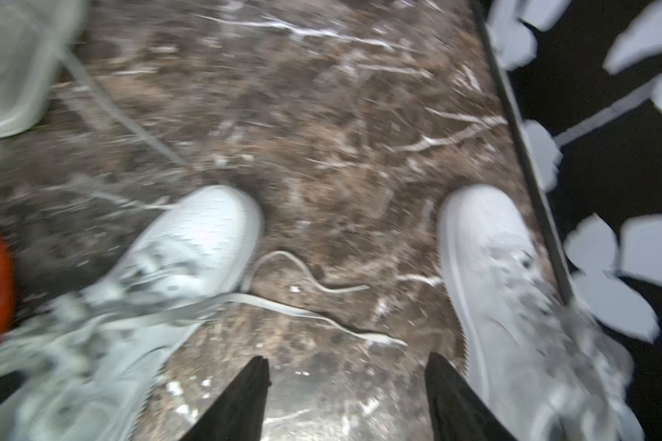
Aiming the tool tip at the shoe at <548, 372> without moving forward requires 5.6 inches to the right and 2.9 inches down.
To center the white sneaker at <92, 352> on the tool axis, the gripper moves 6.1 inches to the left and 1.8 inches down.
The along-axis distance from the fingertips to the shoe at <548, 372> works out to 2.0 inches.
